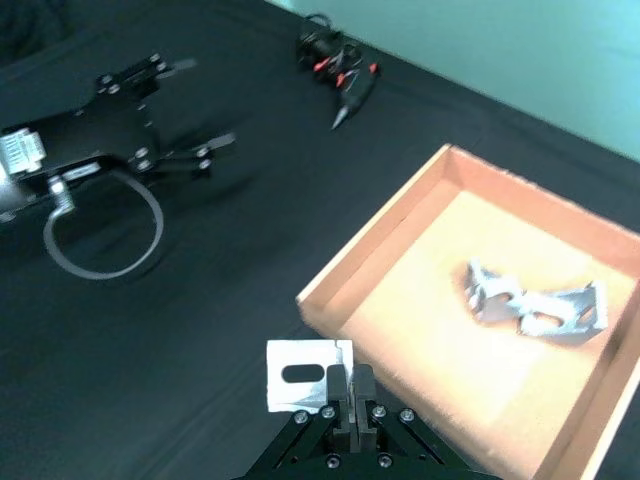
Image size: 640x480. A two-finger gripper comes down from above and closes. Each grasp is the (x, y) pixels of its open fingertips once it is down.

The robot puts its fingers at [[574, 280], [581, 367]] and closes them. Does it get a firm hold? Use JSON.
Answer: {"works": true}

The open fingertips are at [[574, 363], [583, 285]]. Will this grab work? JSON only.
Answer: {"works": true}

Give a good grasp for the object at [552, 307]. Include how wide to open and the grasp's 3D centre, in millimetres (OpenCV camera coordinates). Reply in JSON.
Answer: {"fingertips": [[508, 261], [579, 360]], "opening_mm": 85, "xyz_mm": [166, 50, 293]}

